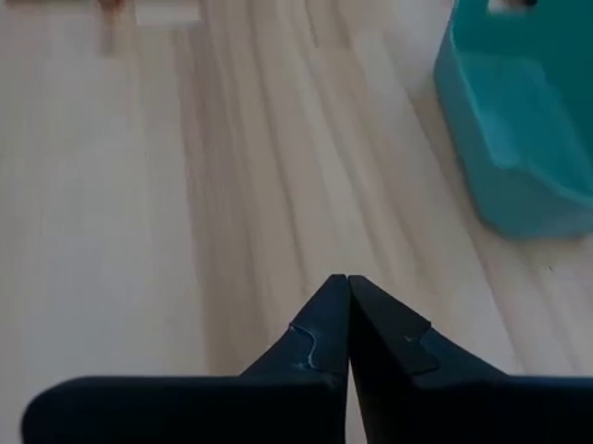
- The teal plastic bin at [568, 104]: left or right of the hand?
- Right.
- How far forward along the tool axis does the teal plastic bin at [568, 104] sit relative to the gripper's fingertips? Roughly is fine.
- About 7 inches.
